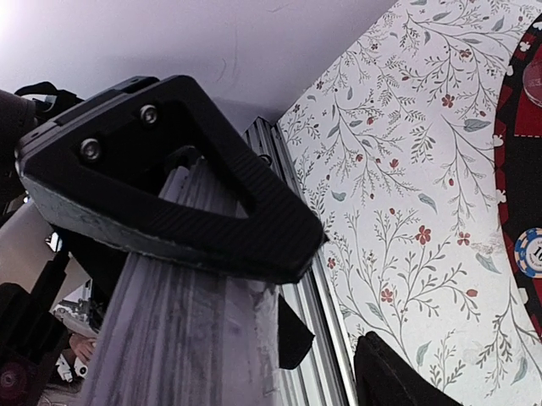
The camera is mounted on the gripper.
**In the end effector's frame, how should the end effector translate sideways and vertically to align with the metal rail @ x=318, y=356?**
right: 5.9 cm and down: 23.3 cm

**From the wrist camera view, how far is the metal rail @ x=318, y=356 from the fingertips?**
approx 28.4 cm

